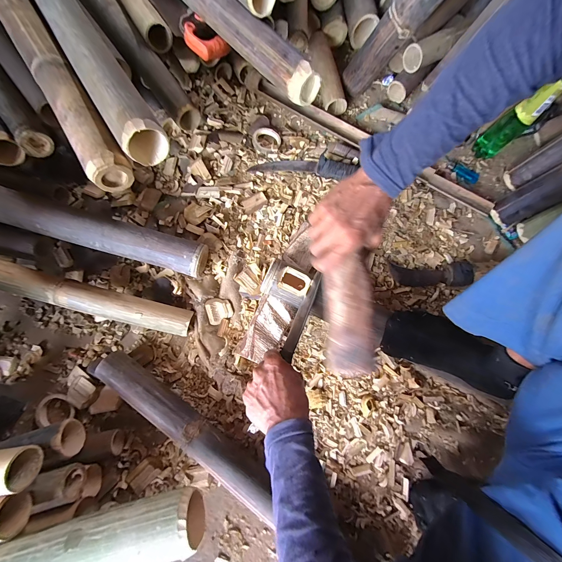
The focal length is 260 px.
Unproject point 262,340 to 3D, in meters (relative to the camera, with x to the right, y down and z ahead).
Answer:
(-0.037, 0.118, 0.505)

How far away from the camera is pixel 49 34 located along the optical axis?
1.483 ft

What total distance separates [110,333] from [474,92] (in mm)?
714

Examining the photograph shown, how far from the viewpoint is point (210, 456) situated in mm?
453

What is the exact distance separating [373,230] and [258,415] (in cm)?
30.1

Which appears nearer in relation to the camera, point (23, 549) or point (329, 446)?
point (23, 549)

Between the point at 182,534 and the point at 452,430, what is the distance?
19.83 inches

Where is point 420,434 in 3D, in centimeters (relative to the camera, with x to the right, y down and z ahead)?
(28.2, 30.9, 51.7)

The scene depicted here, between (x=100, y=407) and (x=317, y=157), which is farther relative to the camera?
(x=317, y=157)

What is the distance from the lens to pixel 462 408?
0.526 meters

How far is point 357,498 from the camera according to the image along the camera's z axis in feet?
1.602

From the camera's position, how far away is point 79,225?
19.38 inches

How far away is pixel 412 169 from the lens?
0.311 metres

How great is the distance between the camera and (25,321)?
0.567 metres

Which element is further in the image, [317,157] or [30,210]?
[317,157]

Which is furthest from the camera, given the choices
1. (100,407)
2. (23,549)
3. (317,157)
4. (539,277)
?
(317,157)

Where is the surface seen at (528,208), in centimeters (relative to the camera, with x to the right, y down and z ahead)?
(53.5, -15.7, 55.5)

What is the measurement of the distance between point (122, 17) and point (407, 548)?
1209 mm

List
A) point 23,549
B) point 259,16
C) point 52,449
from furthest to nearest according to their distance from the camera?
point 259,16
point 52,449
point 23,549

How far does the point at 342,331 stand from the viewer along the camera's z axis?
1.102 ft

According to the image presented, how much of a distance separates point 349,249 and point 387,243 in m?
0.328

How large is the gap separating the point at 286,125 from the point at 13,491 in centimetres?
86.7

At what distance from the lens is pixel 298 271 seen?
0.486 meters
